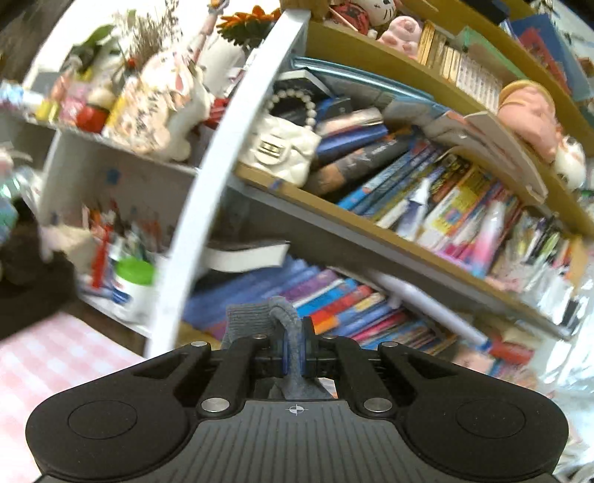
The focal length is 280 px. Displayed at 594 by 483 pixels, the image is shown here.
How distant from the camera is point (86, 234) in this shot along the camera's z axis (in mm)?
438

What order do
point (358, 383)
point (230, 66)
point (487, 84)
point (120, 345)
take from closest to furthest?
point (358, 383)
point (120, 345)
point (487, 84)
point (230, 66)

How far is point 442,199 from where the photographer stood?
0.442 m

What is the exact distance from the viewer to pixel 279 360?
9.5 cm

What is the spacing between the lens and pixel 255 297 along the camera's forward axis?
0.446m

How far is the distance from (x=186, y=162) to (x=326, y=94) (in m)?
0.242

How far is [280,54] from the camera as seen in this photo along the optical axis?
0.313 m

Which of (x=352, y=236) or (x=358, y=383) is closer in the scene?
(x=358, y=383)

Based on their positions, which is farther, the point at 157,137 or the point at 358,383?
the point at 157,137

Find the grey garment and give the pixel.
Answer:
[260,325]

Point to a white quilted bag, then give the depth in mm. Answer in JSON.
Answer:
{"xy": [282, 149], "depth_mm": 352}

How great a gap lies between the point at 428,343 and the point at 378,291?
15.6 cm

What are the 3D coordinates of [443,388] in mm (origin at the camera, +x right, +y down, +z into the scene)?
(39, 36, 61)

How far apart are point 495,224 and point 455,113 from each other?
8.43 inches

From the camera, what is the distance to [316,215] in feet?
1.556

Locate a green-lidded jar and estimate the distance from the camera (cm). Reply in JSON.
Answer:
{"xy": [134, 282], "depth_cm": 40.8}

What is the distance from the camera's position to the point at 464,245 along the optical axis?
451mm

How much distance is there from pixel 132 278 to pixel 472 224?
615mm

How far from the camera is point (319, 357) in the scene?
9.4cm

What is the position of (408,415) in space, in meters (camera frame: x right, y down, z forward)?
(0.026, 0.037, 0.053)
